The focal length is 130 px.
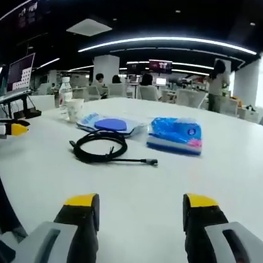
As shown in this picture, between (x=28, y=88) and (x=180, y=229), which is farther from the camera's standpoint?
(x=28, y=88)

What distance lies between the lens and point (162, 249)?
0.093 metres

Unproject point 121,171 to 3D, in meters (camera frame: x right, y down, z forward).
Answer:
(-0.017, 0.070, 0.225)

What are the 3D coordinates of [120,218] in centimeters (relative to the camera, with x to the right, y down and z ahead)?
(-1.4, 10.3, 13.5)

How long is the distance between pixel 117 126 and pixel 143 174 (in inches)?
8.64

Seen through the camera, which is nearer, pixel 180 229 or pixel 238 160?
pixel 180 229

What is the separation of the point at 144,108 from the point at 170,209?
2.398 ft

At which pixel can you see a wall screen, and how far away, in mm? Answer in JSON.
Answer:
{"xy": [160, 66], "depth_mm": 3297}

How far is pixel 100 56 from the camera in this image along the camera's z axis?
5422 mm

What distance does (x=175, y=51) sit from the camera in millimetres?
5069

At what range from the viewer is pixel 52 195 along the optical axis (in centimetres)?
15.4

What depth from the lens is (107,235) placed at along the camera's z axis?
11.1cm

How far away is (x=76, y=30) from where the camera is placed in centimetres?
300.8

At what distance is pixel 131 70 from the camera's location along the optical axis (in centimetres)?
392.3

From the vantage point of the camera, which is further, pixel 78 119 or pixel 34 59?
pixel 34 59

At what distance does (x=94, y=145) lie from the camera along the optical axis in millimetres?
314

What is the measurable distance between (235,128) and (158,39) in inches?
182.51

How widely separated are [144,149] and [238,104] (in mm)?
2971
